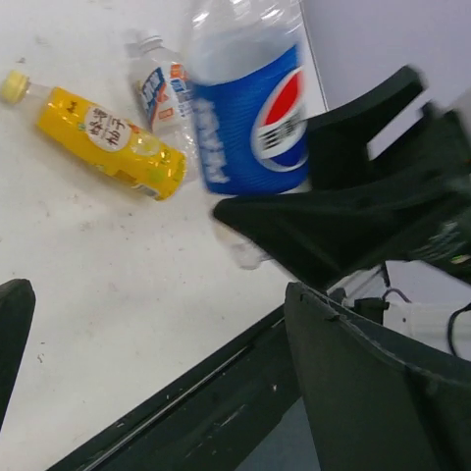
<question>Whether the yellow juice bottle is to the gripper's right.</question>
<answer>no</answer>
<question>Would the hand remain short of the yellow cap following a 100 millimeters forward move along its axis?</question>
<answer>yes</answer>
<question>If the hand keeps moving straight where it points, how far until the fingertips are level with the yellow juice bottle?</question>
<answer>289 millimeters</answer>
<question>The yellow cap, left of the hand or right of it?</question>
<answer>left</answer>
